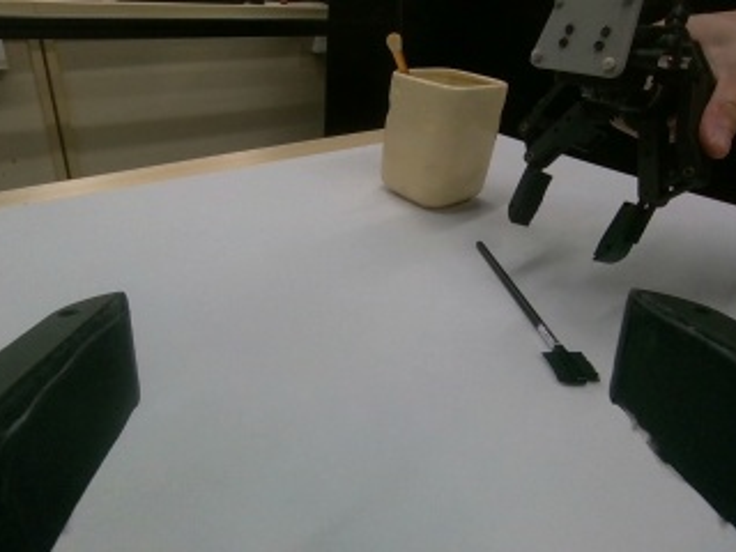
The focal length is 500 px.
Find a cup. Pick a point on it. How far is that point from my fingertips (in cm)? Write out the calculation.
Where the fingertips would meet: pixel (367, 309), depth: about 11.4 cm
Cup: pixel (445, 100), depth: about 40.7 cm
Forward = object depth - fingertip depth = 40.7 - 11.4 = 29.3 cm
Right of the fingertips: about 8.9 cm
Down from the fingertips: about -15.2 cm
Distance = sqrt(forward^2 + right^2 + down^2) = sqrt(29.3^2 + 8.9^2 + (-15.2)^2) = 34.2 cm
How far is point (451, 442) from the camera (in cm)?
23.2
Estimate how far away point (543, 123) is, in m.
0.344
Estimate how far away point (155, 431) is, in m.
0.226
